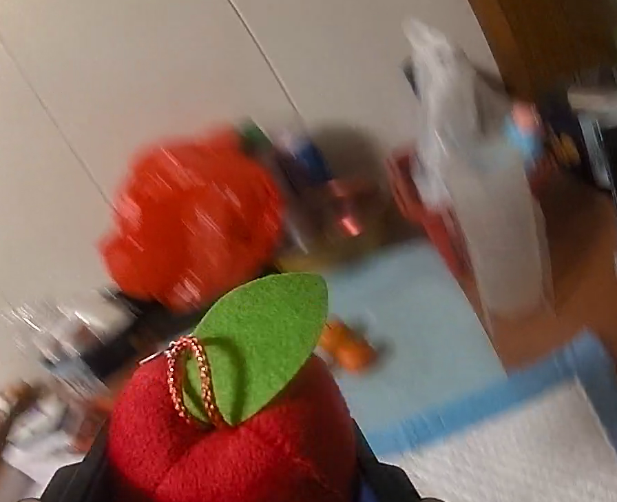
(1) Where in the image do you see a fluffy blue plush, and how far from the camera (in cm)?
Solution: not found
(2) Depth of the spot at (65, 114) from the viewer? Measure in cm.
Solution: 67.3
